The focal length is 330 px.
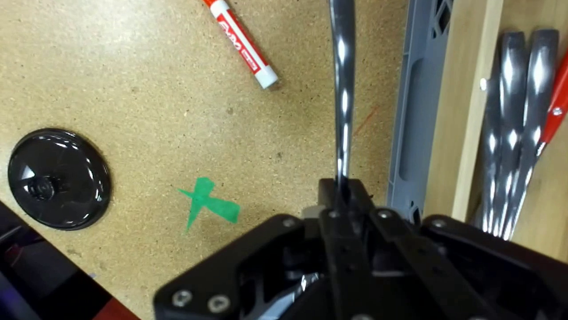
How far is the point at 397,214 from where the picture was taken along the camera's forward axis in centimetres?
12.9

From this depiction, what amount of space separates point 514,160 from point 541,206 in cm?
5.5

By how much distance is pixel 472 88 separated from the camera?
0.561 feet

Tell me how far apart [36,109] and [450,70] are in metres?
0.402

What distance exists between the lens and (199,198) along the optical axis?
0.371 metres

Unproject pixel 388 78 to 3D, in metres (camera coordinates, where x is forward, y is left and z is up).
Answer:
(0.330, -0.106, 0.084)

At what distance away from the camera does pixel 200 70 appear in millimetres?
338

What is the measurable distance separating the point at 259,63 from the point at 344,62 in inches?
8.09

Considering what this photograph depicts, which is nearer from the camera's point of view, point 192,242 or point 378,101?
point 378,101

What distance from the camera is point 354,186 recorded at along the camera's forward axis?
157 mm

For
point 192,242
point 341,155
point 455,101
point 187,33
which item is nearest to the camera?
point 341,155

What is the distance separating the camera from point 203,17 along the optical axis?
32.6cm

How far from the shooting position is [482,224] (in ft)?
0.665

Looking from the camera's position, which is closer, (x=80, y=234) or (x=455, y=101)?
(x=455, y=101)

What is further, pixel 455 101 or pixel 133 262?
pixel 133 262

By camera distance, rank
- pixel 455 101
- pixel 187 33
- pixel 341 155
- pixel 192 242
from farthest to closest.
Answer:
1. pixel 192 242
2. pixel 187 33
3. pixel 455 101
4. pixel 341 155

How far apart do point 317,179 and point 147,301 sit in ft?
0.855

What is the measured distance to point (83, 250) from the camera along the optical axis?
1.285 ft

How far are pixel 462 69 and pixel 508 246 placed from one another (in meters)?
0.112

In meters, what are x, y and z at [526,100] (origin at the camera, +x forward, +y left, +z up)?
(0.187, -0.139, 0.035)

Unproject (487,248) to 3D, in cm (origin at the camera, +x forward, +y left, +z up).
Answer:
(10.5, -6.6, -2.8)

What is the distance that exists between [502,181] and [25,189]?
0.454 metres

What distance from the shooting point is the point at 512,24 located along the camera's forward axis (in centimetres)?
19.2
